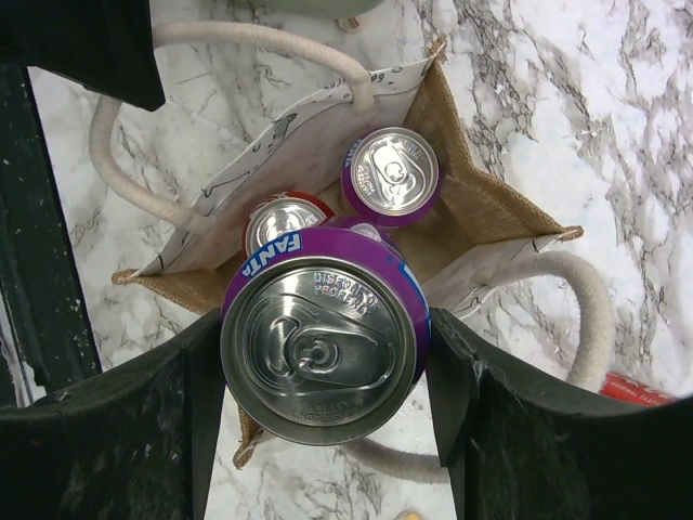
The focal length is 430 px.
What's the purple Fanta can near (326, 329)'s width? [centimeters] 6.0 cm
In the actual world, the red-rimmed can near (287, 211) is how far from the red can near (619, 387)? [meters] 0.295 m
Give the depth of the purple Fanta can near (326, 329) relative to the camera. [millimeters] 116 mm
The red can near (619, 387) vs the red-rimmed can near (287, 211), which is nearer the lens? the red-rimmed can
